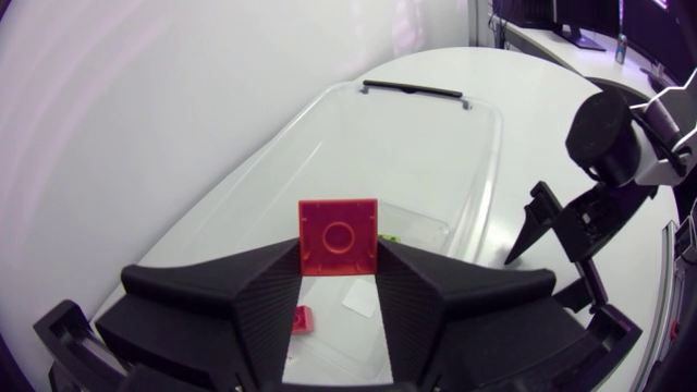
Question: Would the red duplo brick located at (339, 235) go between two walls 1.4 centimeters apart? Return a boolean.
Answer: false

